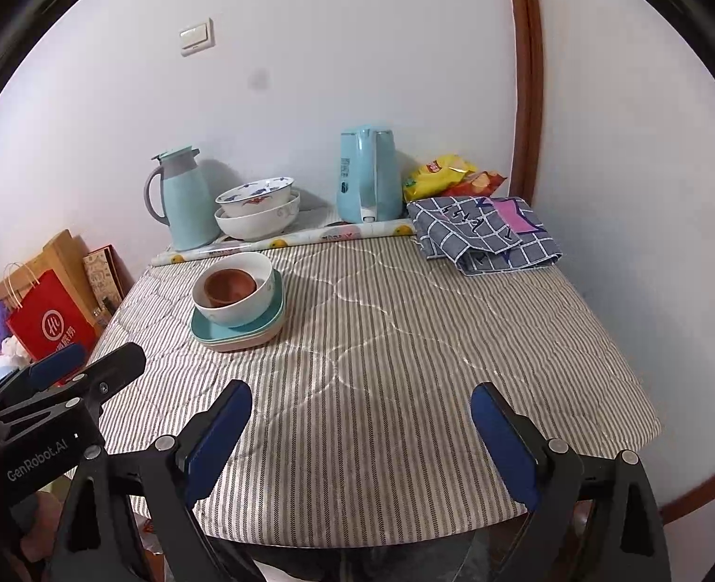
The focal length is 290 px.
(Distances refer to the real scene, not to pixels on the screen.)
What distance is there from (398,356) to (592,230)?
0.515 m

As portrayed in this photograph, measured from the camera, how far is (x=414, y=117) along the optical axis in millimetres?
598

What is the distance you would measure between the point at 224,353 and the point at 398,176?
0.473 m

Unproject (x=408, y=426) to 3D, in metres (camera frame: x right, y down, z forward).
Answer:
(0.052, 0.137, 0.268)

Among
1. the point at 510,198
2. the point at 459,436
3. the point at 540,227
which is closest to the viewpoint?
the point at 459,436

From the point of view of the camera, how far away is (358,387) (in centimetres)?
30.8

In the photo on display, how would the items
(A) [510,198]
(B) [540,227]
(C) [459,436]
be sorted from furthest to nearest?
(A) [510,198]
(B) [540,227]
(C) [459,436]

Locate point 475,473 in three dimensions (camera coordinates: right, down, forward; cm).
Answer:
(11.3, 17.3, 21.9)

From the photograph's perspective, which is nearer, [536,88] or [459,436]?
[459,436]

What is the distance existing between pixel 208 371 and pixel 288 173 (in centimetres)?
51.4

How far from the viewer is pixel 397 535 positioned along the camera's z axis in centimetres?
18.1

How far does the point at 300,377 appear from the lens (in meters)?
0.323

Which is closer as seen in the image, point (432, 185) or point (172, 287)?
point (172, 287)

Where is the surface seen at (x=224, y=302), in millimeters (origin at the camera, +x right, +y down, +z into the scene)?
(-171, 13, 344)

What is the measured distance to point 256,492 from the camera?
0.215 meters

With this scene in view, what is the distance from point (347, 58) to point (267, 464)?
0.753 metres

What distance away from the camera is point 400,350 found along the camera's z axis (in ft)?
1.138

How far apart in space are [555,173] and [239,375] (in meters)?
0.778

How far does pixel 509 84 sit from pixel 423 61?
0.777 ft

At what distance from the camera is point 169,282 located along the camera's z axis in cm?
50.7

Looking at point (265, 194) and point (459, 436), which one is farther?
point (265, 194)

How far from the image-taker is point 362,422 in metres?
0.274

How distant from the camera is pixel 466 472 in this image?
0.726 feet
